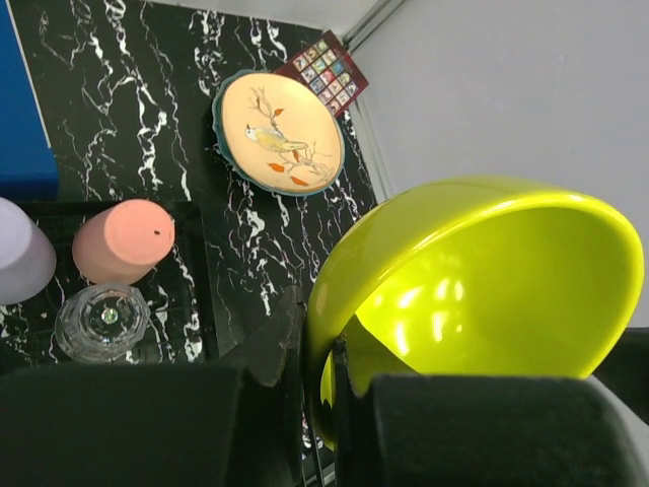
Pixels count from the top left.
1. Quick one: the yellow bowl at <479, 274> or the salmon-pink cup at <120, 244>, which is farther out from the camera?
The salmon-pink cup
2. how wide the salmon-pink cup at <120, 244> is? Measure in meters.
About 0.069 meters
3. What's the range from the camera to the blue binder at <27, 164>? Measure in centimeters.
About 38.3 centimeters
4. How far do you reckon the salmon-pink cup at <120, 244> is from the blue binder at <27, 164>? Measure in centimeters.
About 14.2 centimeters
